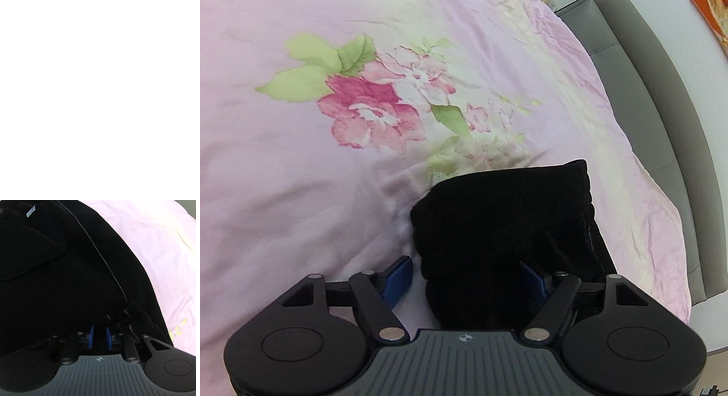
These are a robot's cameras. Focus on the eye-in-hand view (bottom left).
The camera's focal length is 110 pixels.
the spot at pixel (167, 267) observed depth: 22.8 cm.
the pants at (56, 275) depth from viewpoint: 14.6 cm.
camera depth of the turned-up hem at (131, 311): 16.2 cm.
the spot at pixel (141, 213) depth from viewpoint: 26.2 cm.
the spot at pixel (29, 251) z-depth: 13.5 cm.
depth reading for the spot at pixel (12, 296): 12.2 cm.
